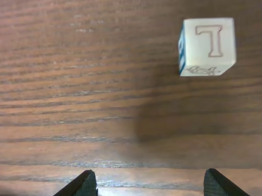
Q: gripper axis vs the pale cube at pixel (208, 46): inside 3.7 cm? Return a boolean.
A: False
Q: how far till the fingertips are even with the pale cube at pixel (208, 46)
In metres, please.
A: Approximately 0.055 m
